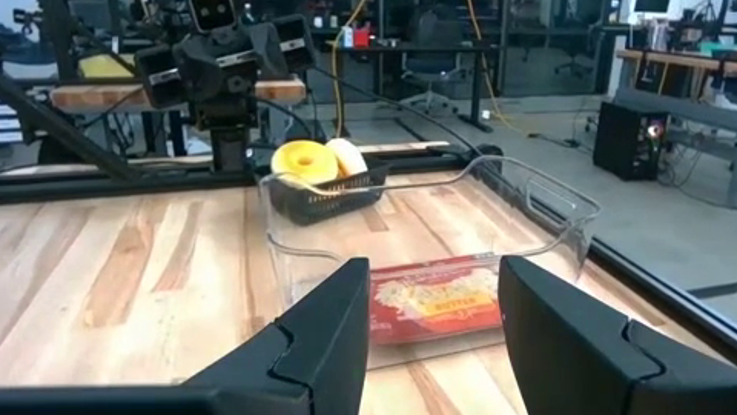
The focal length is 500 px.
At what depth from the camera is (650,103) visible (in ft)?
10.618

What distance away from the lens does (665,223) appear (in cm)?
261.0

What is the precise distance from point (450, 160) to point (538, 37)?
4.665 meters

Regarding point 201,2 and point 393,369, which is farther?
point 201,2

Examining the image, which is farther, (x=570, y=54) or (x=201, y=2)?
(x=570, y=54)

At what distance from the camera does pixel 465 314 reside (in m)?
0.397

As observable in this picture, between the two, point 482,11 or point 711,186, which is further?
point 482,11

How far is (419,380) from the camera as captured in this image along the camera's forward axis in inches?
13.95

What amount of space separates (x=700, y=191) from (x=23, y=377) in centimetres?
351.0

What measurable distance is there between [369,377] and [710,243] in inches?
104.08

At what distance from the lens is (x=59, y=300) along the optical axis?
461mm

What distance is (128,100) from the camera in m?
1.633

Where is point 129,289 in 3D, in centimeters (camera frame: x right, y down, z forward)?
(-22.1, 7.6, 47.9)

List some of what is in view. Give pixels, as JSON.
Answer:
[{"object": "container", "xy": [525, 211]}]

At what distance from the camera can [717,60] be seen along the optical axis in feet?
9.025

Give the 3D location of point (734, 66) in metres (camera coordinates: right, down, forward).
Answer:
(2.047, -0.785, 2.640)

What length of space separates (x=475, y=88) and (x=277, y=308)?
15.131ft

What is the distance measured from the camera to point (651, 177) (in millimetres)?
3239
